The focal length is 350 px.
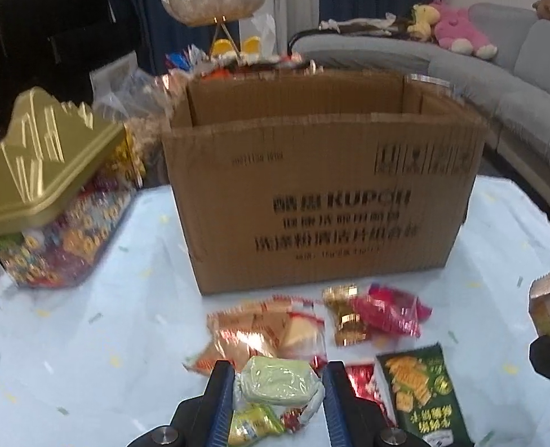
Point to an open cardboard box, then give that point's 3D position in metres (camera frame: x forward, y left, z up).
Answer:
[322, 194], at (0.240, -0.033, 0.021)

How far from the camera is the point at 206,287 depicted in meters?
0.283

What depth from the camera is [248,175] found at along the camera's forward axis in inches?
8.84

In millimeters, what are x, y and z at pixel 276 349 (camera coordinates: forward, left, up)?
(209, -1, -79)

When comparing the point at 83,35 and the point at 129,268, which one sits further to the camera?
the point at 83,35

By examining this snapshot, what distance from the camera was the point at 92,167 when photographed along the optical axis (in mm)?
329

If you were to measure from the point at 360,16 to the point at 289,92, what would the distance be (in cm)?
249.0

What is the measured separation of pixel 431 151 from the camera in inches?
8.83

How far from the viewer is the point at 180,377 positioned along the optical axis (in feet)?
0.745

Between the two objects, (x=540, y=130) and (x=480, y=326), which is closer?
(x=480, y=326)

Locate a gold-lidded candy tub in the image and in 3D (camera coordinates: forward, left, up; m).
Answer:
[52,199], at (0.265, 0.198, 0.029)

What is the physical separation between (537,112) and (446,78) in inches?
27.26

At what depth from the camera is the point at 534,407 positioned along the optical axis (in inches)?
7.00

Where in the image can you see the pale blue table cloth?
[57, 352]

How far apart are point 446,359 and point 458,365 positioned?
11mm

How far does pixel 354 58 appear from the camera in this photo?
169.9 cm

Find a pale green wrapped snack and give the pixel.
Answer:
(277, 380)

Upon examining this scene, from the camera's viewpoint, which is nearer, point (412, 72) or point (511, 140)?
point (511, 140)

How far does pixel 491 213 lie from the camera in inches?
14.81

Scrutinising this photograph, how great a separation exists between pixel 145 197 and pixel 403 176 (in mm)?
333

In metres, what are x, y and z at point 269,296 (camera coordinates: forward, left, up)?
(0.287, 0.005, -0.061)
